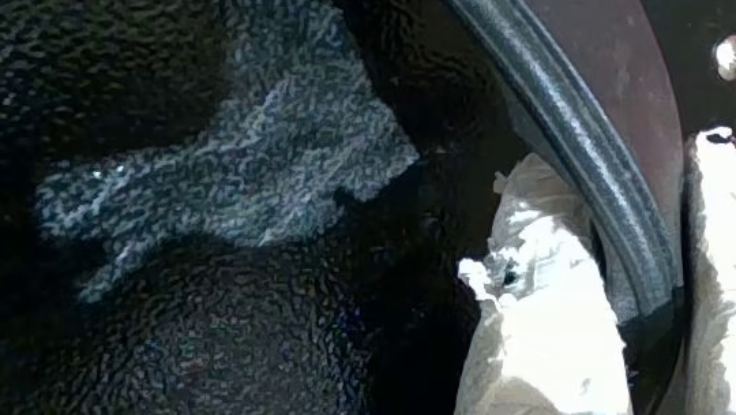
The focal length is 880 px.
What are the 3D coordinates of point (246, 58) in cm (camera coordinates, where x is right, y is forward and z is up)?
(-1.4, 11.1, 1.8)

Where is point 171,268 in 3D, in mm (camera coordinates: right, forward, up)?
(-22, 112, -7)

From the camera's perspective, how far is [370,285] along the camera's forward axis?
0.415ft

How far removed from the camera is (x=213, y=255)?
0.115 m

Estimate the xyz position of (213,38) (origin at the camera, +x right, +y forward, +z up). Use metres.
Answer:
(-0.017, 0.109, 0.020)

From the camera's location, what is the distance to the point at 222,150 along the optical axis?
0.368 ft

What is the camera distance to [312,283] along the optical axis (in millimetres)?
122

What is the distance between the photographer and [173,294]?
0.371 feet

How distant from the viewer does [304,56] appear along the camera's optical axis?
115mm

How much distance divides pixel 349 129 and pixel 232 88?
0.056 ft

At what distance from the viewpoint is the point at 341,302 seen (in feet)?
0.410

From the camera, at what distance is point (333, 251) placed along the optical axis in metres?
0.123

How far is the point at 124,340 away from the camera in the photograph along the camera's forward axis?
4.38 inches
